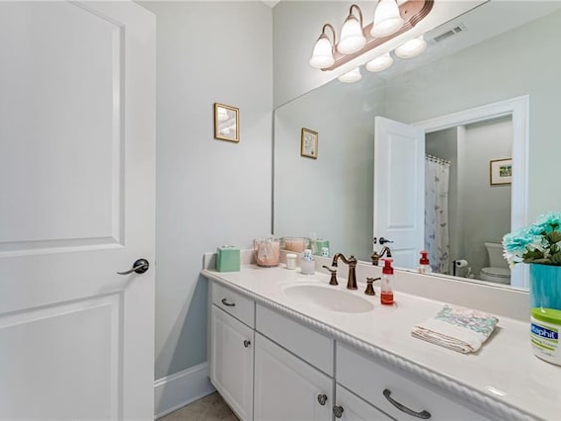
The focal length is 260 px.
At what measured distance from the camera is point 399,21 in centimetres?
121

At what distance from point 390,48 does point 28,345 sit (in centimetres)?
195

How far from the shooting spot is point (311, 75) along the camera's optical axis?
5.66 feet

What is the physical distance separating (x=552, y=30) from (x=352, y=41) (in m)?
0.76

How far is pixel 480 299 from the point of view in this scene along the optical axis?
0.99 metres

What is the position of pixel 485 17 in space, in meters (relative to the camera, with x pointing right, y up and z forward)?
(0.77, 0.73, 1.03)

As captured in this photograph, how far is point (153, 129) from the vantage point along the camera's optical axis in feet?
3.88

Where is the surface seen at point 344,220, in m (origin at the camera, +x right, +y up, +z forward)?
(0.37, -0.06, 1.56)

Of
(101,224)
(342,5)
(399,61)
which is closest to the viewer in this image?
(101,224)

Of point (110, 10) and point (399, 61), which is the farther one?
point (399, 61)

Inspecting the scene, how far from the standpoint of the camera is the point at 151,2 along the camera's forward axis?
143 centimetres

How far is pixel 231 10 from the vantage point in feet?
5.78

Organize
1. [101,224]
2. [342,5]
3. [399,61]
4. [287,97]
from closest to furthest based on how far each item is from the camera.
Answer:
[101,224] → [399,61] → [342,5] → [287,97]

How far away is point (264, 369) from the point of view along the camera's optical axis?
3.72ft

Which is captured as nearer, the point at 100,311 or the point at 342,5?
the point at 100,311

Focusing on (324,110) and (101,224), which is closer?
(101,224)

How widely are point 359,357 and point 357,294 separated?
0.44 meters

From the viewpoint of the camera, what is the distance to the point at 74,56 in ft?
3.22

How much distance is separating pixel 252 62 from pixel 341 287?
1620 millimetres

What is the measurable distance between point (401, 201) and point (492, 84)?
55 cm

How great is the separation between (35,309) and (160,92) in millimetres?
1182

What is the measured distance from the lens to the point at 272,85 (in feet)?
6.52

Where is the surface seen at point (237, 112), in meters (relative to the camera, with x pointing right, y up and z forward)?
(-0.29, 0.67, 1.77)
